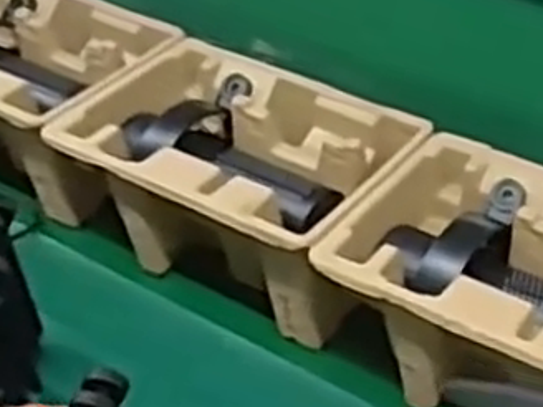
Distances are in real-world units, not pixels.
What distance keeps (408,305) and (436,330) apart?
0.02 metres

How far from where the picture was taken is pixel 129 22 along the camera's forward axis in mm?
870

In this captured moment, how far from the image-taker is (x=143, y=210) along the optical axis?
76.6 cm

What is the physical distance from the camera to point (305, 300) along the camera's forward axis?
0.70 meters

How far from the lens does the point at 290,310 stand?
2.304 feet

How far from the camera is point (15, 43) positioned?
90.6 centimetres

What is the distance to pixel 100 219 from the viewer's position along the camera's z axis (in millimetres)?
834

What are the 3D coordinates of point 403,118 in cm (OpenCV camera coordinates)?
(8.9, -5.8, 71.8)

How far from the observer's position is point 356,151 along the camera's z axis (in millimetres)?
708

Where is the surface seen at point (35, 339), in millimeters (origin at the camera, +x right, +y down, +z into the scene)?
(-143, 84, 717)

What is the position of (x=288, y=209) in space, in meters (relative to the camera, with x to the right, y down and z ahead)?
(0.012, 0.003, 0.689)

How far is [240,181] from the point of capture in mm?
682

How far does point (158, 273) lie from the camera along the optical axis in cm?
78.4

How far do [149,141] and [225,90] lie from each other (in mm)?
71
